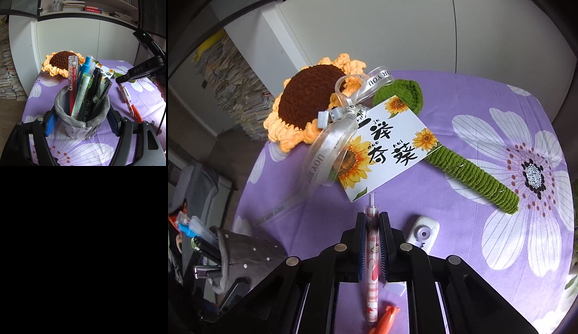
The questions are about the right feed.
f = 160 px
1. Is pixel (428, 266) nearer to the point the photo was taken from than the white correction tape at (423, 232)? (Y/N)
Y
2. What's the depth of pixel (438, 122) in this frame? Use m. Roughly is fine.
0.20 m
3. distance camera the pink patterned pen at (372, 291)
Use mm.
110 mm
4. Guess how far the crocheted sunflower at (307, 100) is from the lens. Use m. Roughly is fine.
0.20 m
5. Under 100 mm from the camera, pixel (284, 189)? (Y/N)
N
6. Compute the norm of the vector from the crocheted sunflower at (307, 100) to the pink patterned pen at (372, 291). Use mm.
243 mm
